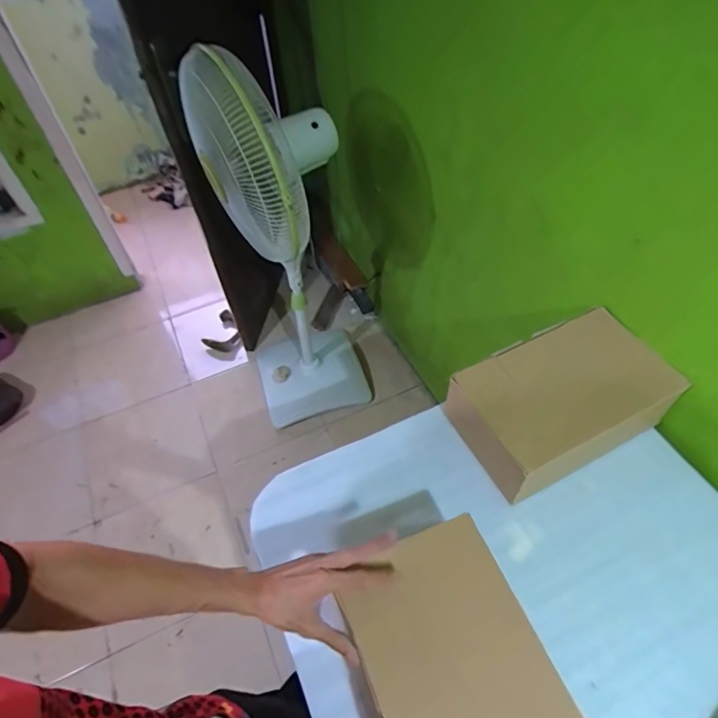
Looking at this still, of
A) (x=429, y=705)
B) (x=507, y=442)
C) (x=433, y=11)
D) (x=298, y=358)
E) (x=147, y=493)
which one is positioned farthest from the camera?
(x=298, y=358)

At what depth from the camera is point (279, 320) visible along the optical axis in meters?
2.25

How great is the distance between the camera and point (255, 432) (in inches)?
71.67

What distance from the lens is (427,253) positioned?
1.58 meters

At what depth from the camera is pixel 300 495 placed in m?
0.79

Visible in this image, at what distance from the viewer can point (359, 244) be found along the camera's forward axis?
78.41 inches

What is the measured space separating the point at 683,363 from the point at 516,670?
0.51m

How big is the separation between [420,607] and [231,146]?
0.85 meters

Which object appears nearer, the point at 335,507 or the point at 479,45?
the point at 335,507

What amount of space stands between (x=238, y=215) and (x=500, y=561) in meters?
0.88

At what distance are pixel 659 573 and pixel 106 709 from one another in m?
0.69

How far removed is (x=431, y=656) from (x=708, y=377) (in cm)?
56.1

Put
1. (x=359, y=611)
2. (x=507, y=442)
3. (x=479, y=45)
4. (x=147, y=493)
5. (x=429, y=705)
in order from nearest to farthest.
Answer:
(x=429, y=705) → (x=359, y=611) → (x=507, y=442) → (x=479, y=45) → (x=147, y=493)

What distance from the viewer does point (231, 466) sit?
1752 millimetres

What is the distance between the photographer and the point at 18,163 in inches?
78.28

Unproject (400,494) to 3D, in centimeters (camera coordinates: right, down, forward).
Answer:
(6.8, 22.0, 78.4)

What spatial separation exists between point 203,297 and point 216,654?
1741 mm

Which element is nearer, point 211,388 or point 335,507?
point 335,507

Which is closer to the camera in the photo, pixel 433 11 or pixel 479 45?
pixel 479 45

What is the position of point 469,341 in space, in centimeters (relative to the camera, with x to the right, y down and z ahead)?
(36.4, -5.6, 158.8)

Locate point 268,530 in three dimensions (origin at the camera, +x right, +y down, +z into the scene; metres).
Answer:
(-0.140, 0.266, 0.749)

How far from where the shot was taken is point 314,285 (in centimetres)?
235.7

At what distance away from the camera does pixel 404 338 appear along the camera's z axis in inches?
76.18
